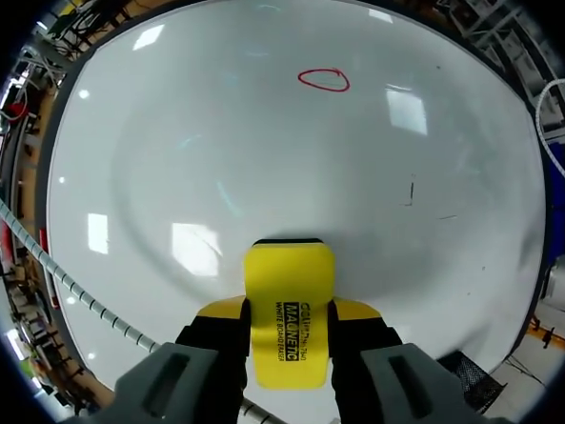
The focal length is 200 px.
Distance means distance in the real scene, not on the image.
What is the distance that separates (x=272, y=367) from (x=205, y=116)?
0.174 meters

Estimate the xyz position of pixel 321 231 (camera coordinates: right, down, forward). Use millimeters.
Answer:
(25, 12, 129)

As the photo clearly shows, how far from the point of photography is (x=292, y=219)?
129 millimetres

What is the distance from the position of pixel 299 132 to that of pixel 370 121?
2.14 inches

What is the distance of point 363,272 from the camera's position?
0.128 meters

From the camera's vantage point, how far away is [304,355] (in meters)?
0.092

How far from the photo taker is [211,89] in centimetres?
13.0

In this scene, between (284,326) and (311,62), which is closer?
(284,326)

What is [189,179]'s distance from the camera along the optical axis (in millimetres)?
130

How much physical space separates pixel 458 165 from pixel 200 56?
0.832 ft

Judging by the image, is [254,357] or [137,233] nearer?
[254,357]

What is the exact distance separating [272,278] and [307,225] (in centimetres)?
4.5

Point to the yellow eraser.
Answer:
(286, 294)

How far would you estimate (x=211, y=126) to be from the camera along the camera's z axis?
130 millimetres

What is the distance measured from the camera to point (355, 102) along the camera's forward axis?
0.128 meters

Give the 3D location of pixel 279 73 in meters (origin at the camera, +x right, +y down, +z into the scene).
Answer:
(-0.003, -0.107, 0.129)

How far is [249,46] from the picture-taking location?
12.9 cm
